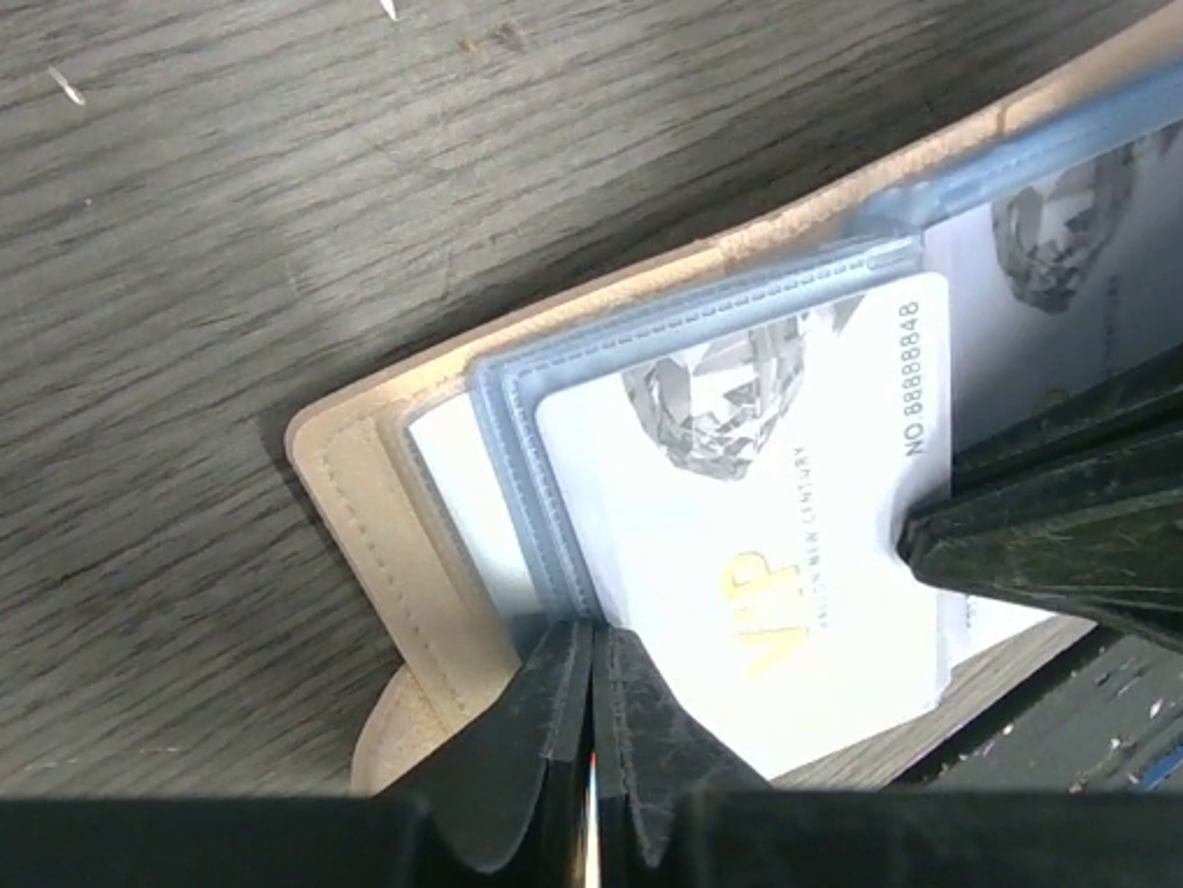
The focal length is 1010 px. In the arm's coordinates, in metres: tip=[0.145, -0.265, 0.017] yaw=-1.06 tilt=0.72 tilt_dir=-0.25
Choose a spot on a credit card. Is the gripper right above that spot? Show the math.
Credit card: pixel (758, 547)
Going straight down, the gripper lands at: (560, 629)
Gap right in the picture ≈ 0.023 m
Gap up in the picture ≈ 0.015 m
Picture right, in the arm's axes = (cos(yaw), sin(yaw)) = (cos(-1.06), sin(-1.06)) = (0.489, -0.872)
Picture up, in the arm's axes = (-sin(yaw), cos(yaw)) = (0.872, 0.489)
Move = gap right × picture right + gap up × picture up = 0.023 × (0.489, -0.872) + 0.015 × (0.872, 0.489) = (0.024, -0.013) m
Goal = tip + move = (0.145, -0.265) + (0.024, -0.013) = (0.169, -0.278) m
Distance to move = √(0.024² + (-0.013)²) = 0.027 m
Lined up (within 0.02 m)? 0.027 ≥ 0.02, so no
